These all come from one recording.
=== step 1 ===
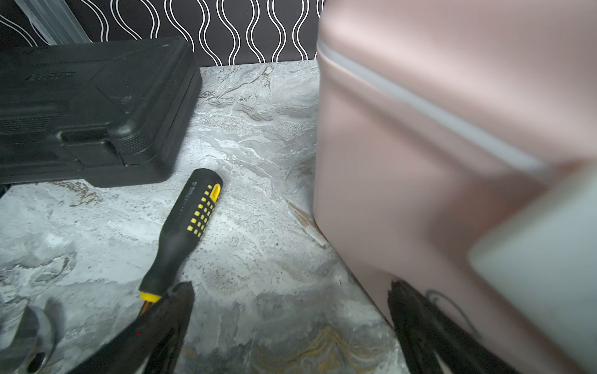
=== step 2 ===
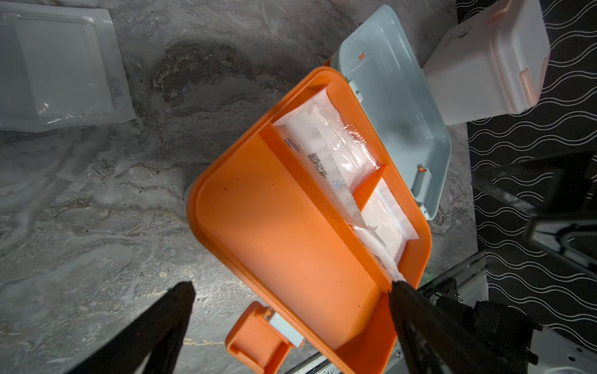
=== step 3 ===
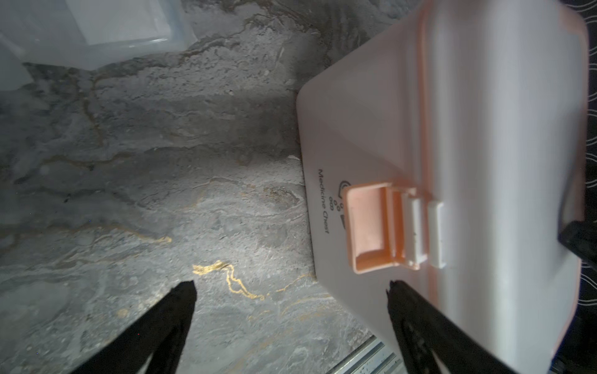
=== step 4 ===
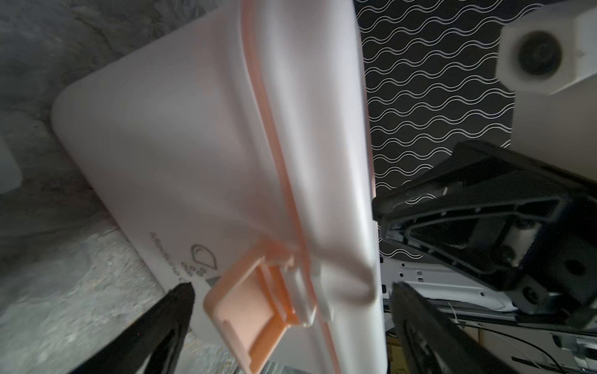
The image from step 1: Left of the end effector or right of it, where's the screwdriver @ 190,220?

left

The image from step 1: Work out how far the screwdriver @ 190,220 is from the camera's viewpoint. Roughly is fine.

15 centimetres

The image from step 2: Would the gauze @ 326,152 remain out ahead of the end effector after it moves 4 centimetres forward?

yes

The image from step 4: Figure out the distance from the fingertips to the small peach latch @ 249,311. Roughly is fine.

2 centimetres

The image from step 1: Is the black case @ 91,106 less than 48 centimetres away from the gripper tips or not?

yes

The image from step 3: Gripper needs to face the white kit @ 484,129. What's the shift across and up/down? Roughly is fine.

right: 8 centimetres, up: 7 centimetres

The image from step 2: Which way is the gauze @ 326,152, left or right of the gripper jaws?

right

